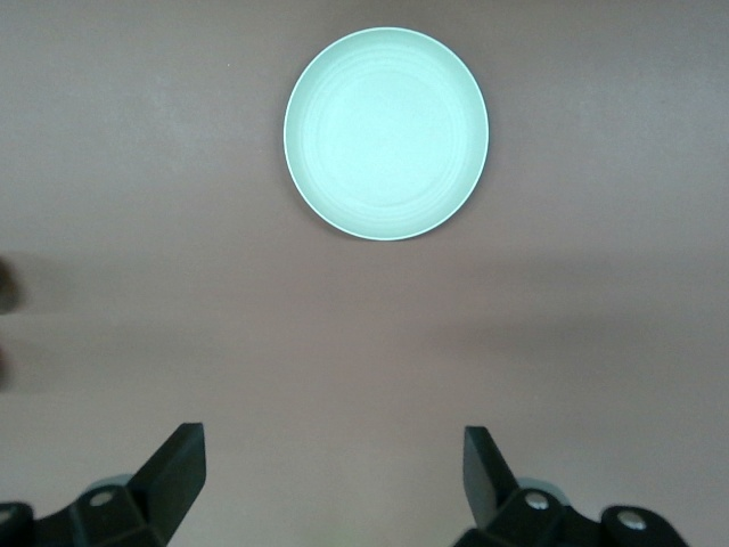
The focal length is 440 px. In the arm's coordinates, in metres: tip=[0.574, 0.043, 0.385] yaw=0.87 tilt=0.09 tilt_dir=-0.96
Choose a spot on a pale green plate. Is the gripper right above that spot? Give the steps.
Pale green plate: pixel (386, 133)
Where the gripper would land: (362, 260)
Error right in the image ≈ 0.031 m
Error up in the image ≈ 0.148 m
Image right, in the arm's axes = (cos(yaw), sin(yaw)) = (cos(0.87), sin(0.87)) = (0.645, 0.764)
Image up, in the arm's axes = (-sin(yaw), cos(yaw)) = (-0.764, 0.645)
Move = error right × image right + error up × image up = 0.031 × (0.645, 0.764) + 0.148 × (-0.764, 0.645) = (-0.093, 0.119) m
Goal = tip + move = (0.574, 0.043) + (-0.093, 0.119) = (0.481, 0.162) m
Length of the move = √((-0.093)² + 0.119²) = 0.151 m
Lined up (within 0.02 m)? 0.151 ≥ 0.02, so no
